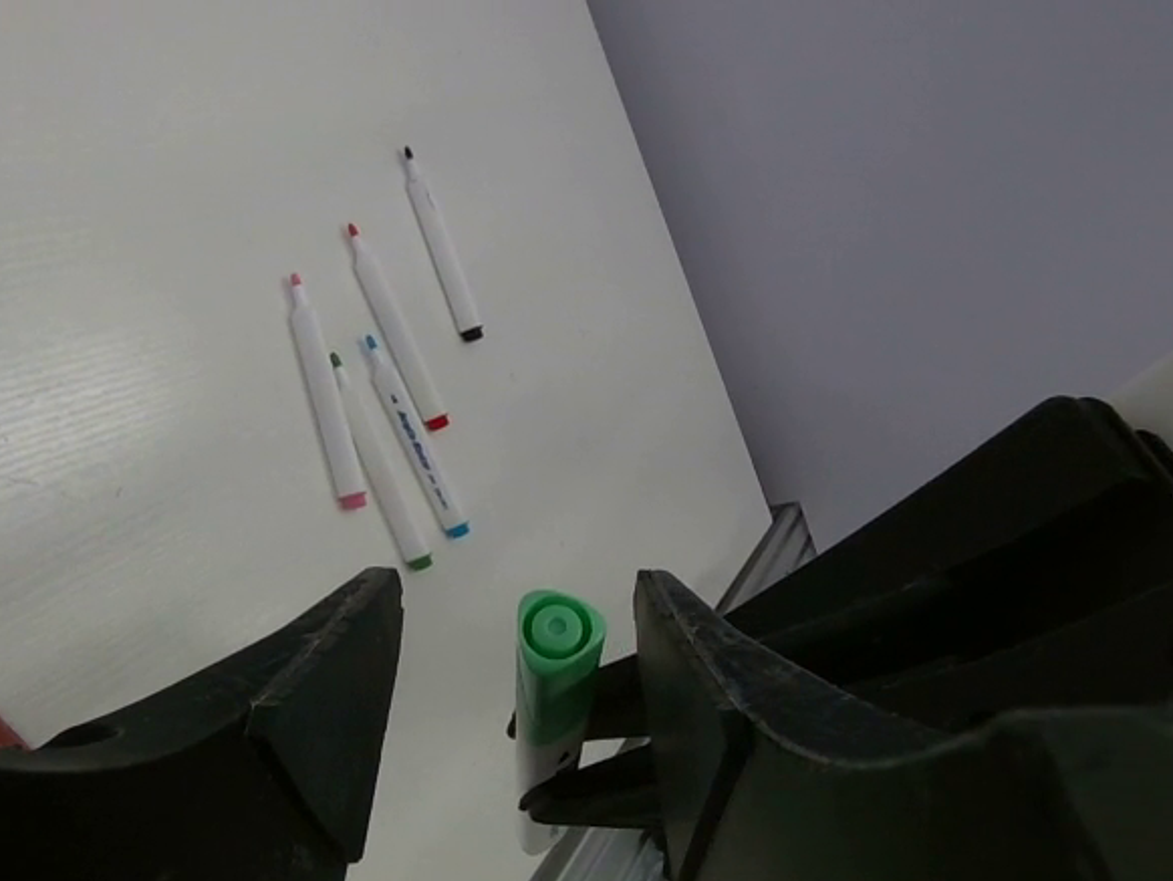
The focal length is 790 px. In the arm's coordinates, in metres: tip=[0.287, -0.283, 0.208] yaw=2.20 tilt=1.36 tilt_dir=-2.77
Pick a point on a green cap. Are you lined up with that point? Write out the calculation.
Green cap: at (557, 625)
Going straight down, the gripper lands at: (94, 669)
Error right in the picture: about -0.023 m (measured parallel to the ground, though from here the point appears right of the landing spot)
Error up in the picture: about -0.015 m (measured parallel to the ground, though from here the point appears above the landing spot)
Picture right, in the arm's axes = (cos(yaw), sin(yaw)) = (cos(2.20), sin(2.20)) = (-0.589, 0.808)
Picture up, in the arm's axes = (-sin(yaw), cos(yaw)) = (-0.808, -0.589)
Move = error right * picture right + error up * picture up = -0.023 * (-0.589, 0.808) + (-0.015) * (-0.808, -0.589) = (0.026, -0.010) m
Goal = tip + move = (0.287, -0.283) + (0.026, -0.010) = (0.313, -0.293) m
Length of the move = sqrt(0.026^2 + (-0.010)^2) = 0.028 m
Lined up (within 0.02 m)? 0.028 >= 0.02, so no
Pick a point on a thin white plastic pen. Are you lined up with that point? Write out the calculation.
Thin white plastic pen: at (446, 261)
Going straight down, the gripper lands at: (94, 669)
Error right in the picture: about 0.138 m
Error up in the picture: about 0.237 m
Picture right, in the arm's axes = (cos(yaw), sin(yaw)) = (cos(2.20), sin(2.20)) = (-0.589, 0.808)
Picture up, in the arm's axes = (-sin(yaw), cos(yaw)) = (-0.808, -0.589)
Move = error right * picture right + error up * picture up = 0.138 * (-0.589, 0.808) + 0.237 * (-0.808, -0.589) = (-0.273, -0.028) m
Goal = tip + move = (0.287, -0.283) + (-0.273, -0.028) = (0.014, -0.311) m
Length of the move = sqrt((-0.273)^2 + (-0.028)^2) = 0.274 m
Lined up (within 0.02 m)? 0.274 >= 0.02, so no
